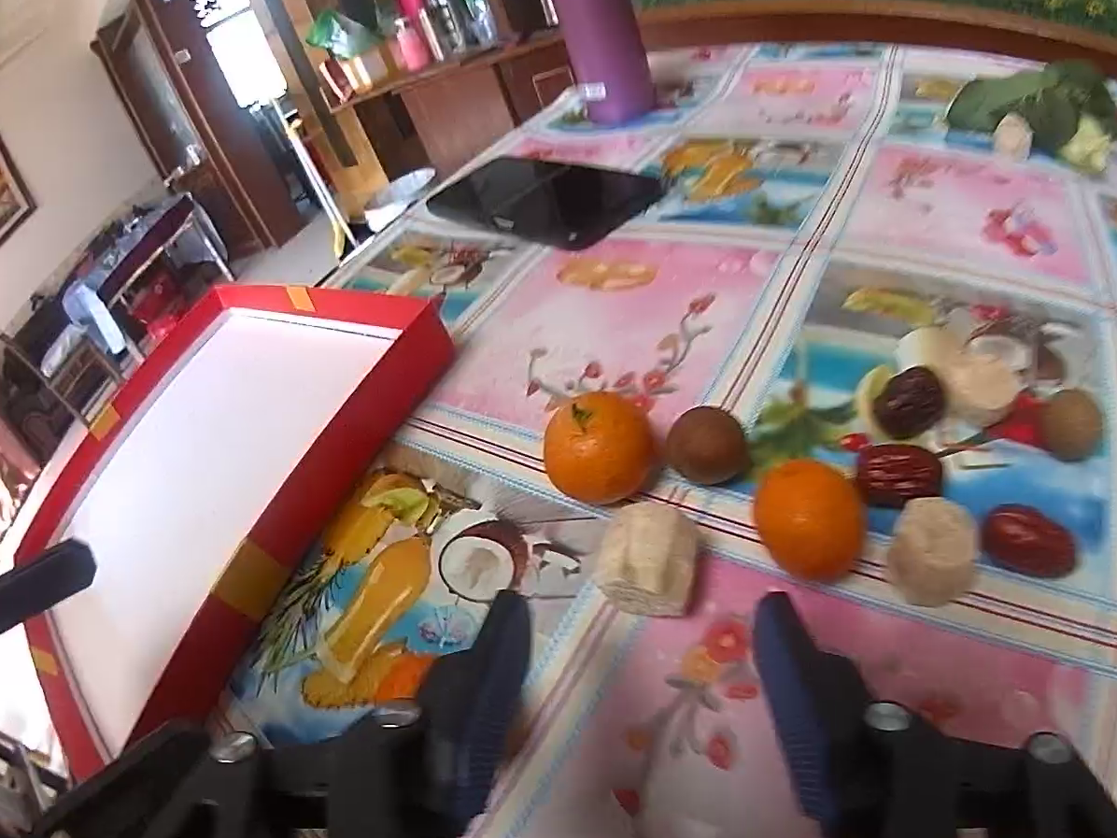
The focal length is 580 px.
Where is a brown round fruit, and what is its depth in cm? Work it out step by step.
Location: (706, 446)
Edges: (662, 454), (747, 439)
Span in pixels = sqrt((747 - 662)^2 + (454 - 439)^2) = 86 px
Real span: about 2.6 cm
Depth = focal length * real span / span in pixels = 580 * 2.6 / 86 = 17.5 cm
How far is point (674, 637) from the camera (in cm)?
14.9
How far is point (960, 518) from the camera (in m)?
0.132
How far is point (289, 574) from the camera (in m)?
0.192
